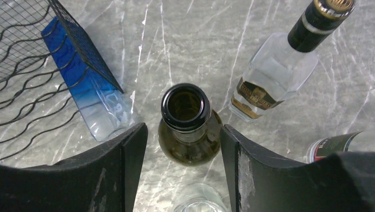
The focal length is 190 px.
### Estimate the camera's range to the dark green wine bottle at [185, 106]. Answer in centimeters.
12.0 cm

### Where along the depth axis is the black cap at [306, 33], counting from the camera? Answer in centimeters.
16.4 cm

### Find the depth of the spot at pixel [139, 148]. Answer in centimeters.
13.4 cm

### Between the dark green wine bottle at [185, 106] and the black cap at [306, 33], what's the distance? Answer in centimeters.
12.8 cm

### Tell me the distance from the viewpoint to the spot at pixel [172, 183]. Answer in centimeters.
36.9 cm

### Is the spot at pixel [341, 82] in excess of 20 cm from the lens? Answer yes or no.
yes

